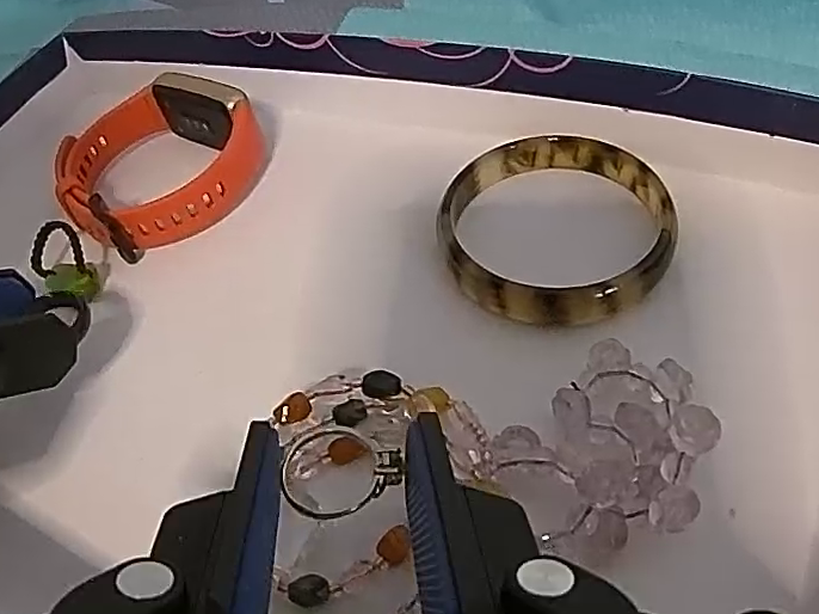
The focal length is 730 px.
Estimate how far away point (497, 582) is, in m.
0.082
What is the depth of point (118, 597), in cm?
7.2
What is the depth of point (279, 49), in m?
0.235
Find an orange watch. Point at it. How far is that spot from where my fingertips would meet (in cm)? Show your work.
Where the fingertips would meet: at (344, 464), depth ≈ 12.9 cm
Orange watch: at (209, 114), depth ≈ 22.8 cm
Forward = object depth - fingertip depth = 22.8 - 12.9 = 9.9 cm
Right of the fingertips ≈ -4.2 cm
Down from the fingertips ≈ -8.4 cm
Distance = √(forward² + right² + down²) = √(9.9² + (-4.2)² + (-8.4)²) = 13.6 cm
